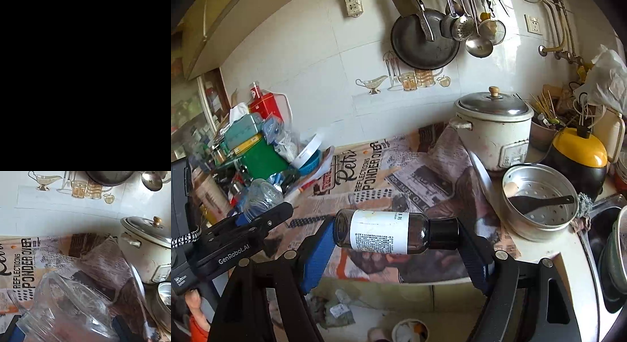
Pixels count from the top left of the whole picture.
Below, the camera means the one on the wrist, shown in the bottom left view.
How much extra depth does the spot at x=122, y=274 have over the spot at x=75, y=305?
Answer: Approximately 43 centimetres
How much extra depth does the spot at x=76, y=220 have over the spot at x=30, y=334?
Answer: Approximately 62 centimetres
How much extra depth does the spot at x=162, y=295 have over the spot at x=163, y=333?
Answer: Approximately 13 centimetres
